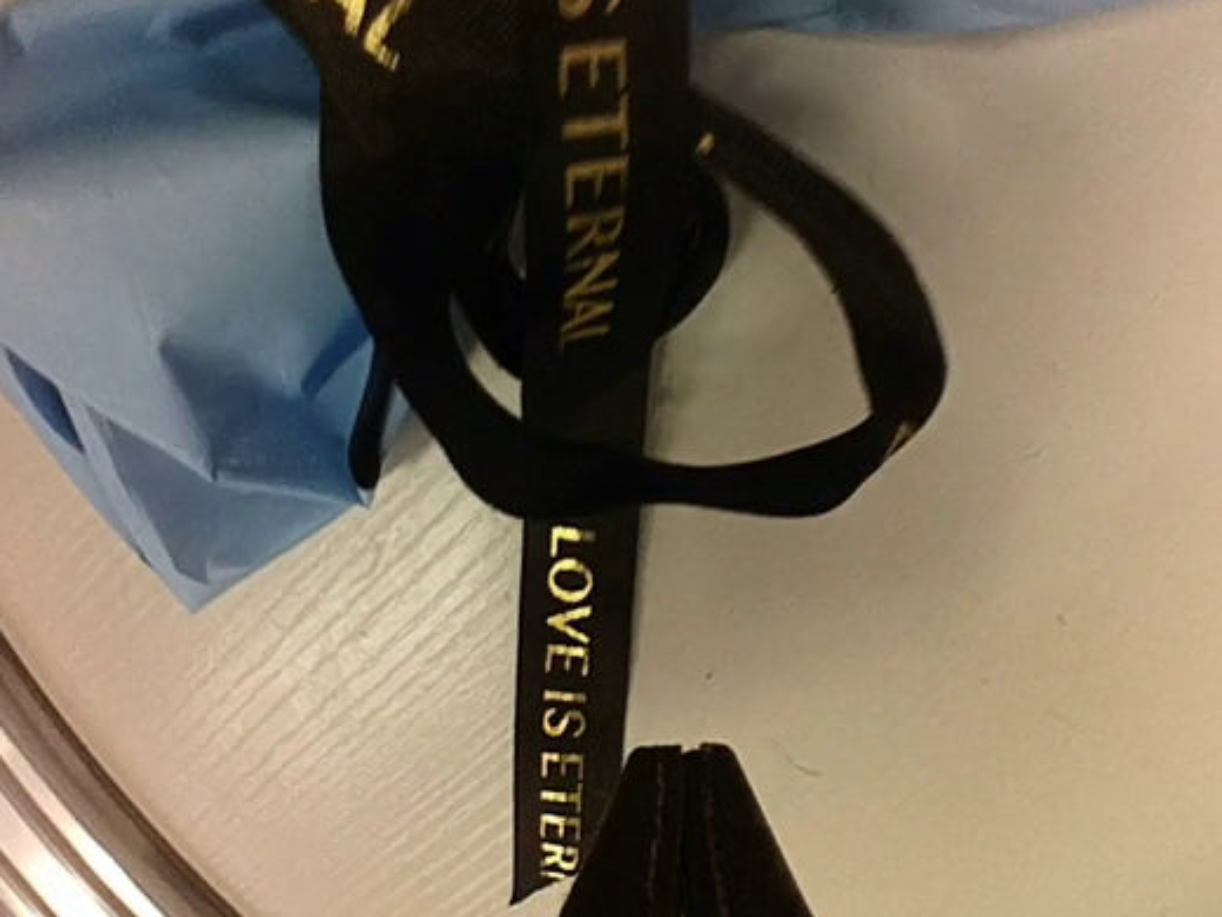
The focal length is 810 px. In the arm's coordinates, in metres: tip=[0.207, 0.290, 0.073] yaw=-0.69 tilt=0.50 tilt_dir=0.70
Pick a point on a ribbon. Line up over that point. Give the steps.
Ribbon: at (591, 276)
Going straight down, the gripper lands at: (696, 775)
Offset right in the picture ~ -0.012 m
Offset up in the picture ~ 0.068 m
Picture right, in the arm's axes = (cos(yaw), sin(yaw)) = (cos(-0.69), sin(-0.69)) = (0.771, -0.637)
Picture up, in the arm's axes = (-sin(yaw), cos(yaw)) = (0.637, 0.771)
Move = offset right * picture right + offset up * picture up = -0.012 * (0.771, -0.637) + 0.068 * (0.637, 0.771) = (0.034, 0.060) m
Goal = tip + move = (0.207, 0.290) + (0.034, 0.060) = (0.241, 0.350) m
Length of the move = sqrt(0.034**2 + 0.060**2) = 0.069 m
Lined up before the move (within 0.02 m)? 0.069 >= 0.02, so no
